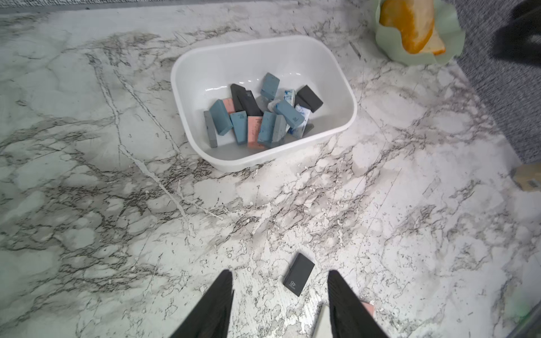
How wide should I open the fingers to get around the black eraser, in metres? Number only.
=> 0.027
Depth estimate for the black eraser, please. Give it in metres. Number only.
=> 0.251
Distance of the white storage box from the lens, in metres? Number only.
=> 0.293
